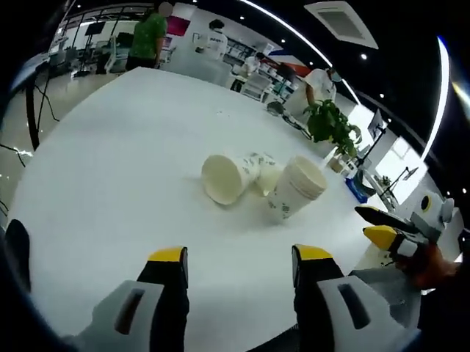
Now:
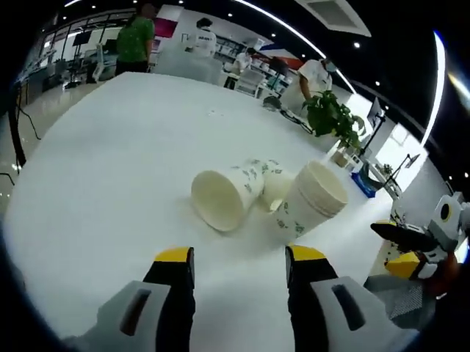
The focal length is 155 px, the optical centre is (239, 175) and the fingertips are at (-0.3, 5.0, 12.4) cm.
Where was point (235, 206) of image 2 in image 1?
[235, 184]
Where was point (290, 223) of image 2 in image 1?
[278, 203]
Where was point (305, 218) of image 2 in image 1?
[291, 200]
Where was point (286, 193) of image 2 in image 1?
[276, 181]
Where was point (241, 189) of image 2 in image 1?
[241, 170]
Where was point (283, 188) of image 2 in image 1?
[275, 176]
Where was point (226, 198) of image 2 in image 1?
[230, 176]
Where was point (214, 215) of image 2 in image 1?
[217, 192]
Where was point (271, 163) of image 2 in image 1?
[267, 157]
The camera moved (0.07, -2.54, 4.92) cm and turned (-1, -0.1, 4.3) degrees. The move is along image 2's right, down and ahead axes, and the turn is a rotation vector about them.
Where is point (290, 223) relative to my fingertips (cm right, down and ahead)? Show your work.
Same point in image 1: (278, 203)
Lens distortion: small
Without the rotation = (278, 203) rotated by (1, 0.1, -4.3) degrees = (280, 197)
Parallax in y = 197 − 223 = -26 px
Pixels from centre = 197 − 175 = 22 px
Depth = (focal length × move down − pixels from centre × move ahead) ÷ parallax = (155 × (-2.54) − 22 × 4.92) ÷ (-26) = (-393.7 − 108.24) ÷ (-26) = -501.94 ÷ (-26) = 19.3 cm
Right of the camera ≈ 6.8 cm
Down from the camera ≈ 6.4 cm
Offset = (right, down, depth) − fingertips = (6.8, 6.4, 19.3) − (-0.3, 5.0, 12.4) = (7.1, 1.4, 6.9) cm
Between the fingers? no
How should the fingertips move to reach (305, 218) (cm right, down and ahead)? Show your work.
Same point in image 1: (291, 200)
Lens distortion: too large to triangulate
Depth by eye ≈ 17.3 cm
Right of the camera ≈ 8.0 cm
Down from the camera ≈ 5.2 cm
Offset = (right, down, depth) − fingertips = (8.0, 5.2, 17.3) − (-0.3, 5.0, 12.4) = (8.3, 0.2, 4.9) cm
Between the fingers? no
